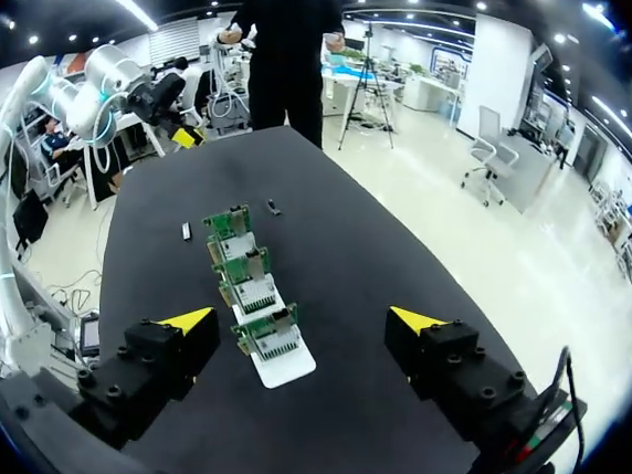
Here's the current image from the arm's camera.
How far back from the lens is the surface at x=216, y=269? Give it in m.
About 0.23 m
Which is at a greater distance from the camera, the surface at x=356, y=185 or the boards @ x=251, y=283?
The surface at x=356, y=185
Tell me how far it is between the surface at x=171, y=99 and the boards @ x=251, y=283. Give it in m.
About 0.39 m
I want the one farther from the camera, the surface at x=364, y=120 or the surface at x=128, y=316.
The surface at x=364, y=120
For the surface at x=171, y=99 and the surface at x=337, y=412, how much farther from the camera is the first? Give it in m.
About 0.09 m
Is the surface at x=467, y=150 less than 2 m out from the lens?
Nope
